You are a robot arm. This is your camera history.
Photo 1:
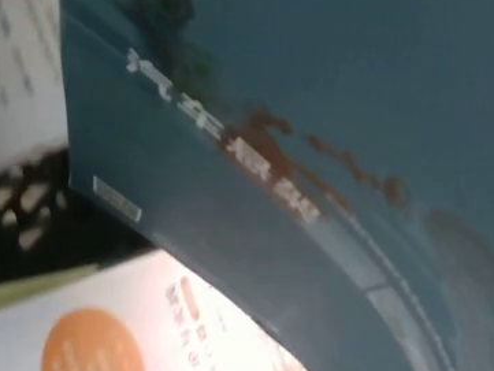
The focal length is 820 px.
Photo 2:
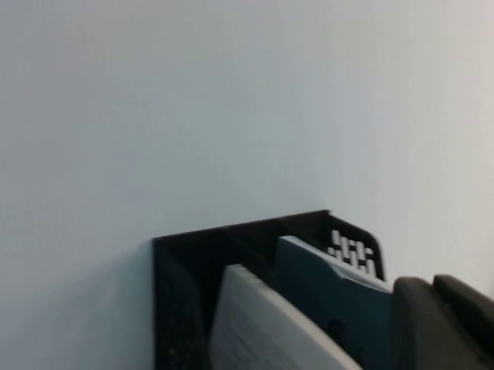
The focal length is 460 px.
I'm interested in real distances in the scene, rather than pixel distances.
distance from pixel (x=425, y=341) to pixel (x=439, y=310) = 13 mm
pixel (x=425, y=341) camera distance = 79 mm
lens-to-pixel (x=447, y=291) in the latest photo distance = 100 mm
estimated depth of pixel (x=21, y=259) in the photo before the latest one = 357 mm
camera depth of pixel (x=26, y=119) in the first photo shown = 340 mm
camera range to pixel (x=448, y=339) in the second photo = 78 mm
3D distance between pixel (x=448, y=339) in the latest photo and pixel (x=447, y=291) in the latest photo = 24 mm
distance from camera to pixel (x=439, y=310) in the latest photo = 90 mm
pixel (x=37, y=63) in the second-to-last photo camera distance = 336 mm
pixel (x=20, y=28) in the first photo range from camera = 333 mm
